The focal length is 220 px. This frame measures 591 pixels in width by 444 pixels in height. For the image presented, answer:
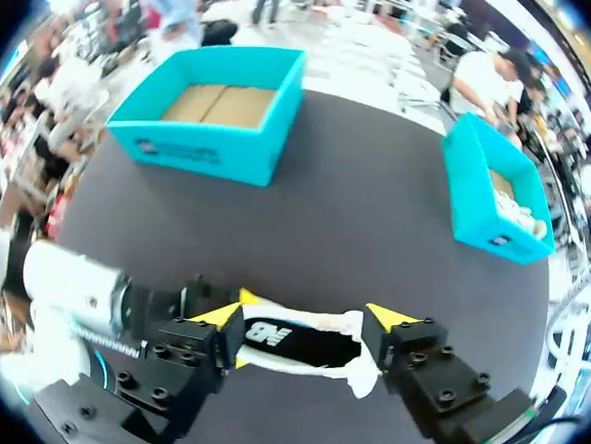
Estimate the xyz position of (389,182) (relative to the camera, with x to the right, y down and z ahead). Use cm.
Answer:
(19.7, -8.5, 41.8)

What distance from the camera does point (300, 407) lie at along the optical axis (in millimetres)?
262

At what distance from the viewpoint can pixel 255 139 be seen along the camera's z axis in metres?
0.28

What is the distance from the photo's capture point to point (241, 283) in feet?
1.10

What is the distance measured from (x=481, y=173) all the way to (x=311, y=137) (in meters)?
0.38

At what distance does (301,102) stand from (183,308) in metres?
0.51

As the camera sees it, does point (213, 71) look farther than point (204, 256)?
Yes

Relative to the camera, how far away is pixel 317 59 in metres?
1.84

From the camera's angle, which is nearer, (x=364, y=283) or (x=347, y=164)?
(x=364, y=283)

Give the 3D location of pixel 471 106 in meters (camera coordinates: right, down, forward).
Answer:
(1.140, -0.778, 0.901)

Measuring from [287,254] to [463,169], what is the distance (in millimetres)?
434

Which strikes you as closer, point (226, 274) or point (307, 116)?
point (226, 274)

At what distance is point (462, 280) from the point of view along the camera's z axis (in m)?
0.35

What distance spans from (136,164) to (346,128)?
0.52m

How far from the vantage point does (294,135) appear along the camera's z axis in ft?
1.46

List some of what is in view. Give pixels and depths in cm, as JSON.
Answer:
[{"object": "insole", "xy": [269, 336], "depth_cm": 27.5}]

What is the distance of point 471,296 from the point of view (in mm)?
336

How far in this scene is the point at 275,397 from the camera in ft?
0.88
